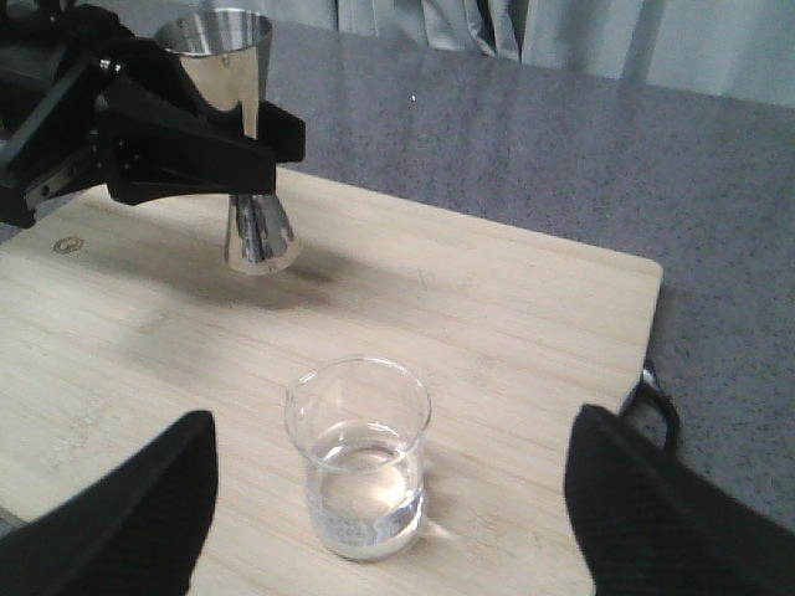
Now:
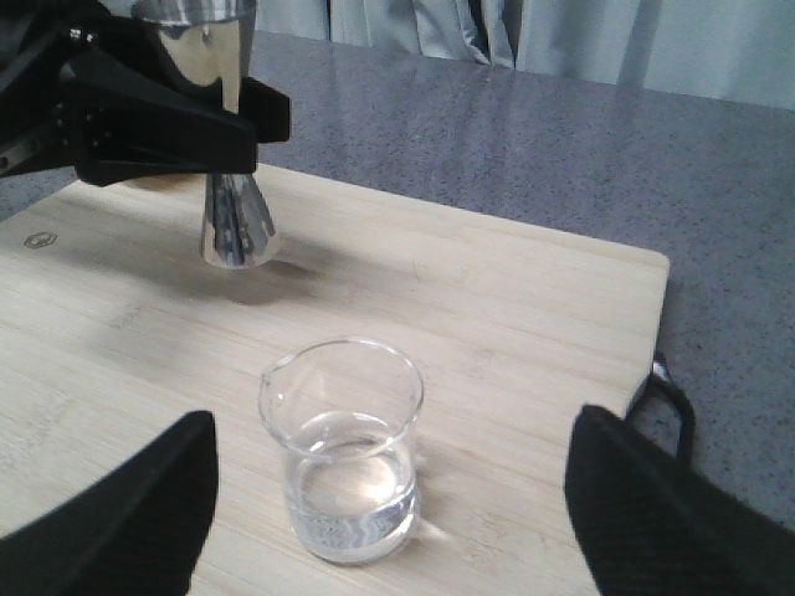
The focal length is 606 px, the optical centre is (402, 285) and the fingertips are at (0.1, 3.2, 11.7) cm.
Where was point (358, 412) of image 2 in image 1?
[371, 423]
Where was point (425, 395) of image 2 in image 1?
[432, 408]
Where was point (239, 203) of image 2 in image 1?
[260, 213]
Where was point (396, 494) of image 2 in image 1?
[406, 498]
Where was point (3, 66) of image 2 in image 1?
[40, 96]
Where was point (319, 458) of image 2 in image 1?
[338, 470]
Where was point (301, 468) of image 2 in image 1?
[320, 474]
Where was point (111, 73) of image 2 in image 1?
[140, 103]
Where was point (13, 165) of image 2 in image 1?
[53, 192]
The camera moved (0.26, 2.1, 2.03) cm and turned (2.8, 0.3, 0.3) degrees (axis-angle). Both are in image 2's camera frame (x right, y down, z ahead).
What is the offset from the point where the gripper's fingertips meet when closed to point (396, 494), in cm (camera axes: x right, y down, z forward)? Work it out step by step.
Same point in image 1: (406, 498)
Lens distortion: small
With the camera's turn undone = (406, 498) rotated by (-2.8, -0.3, -0.3) degrees = (404, 532)
Disparity in y = 532 - 494 = 38 px
Pixels from centre = 532 - 285 = 247 px
Depth = (focal length * move down - pixels from centre * move ahead) / disparity = (606 * 2.1 - 247 * 2.03) / 38 = (1272.6 - 501.41) / 38 = 771.19 / 38 = 20.3 cm
Right of the camera = (x - centre x) * depth / focal length = (396 - 402) * 20.3 / 606 = -0.2 cm
Down from the camera = (y - centre y) * depth / focal length = (494 - 285) * 20.3 / 606 = 7.0 cm
From the fingertips = (right, down, depth) - fingertips = (-0.2, 7.0, 20.3) - (0.1, 3.2, 11.7) = (-0.3, 3.8, 8.6) cm
Would the fingertips close on that exact spot? no
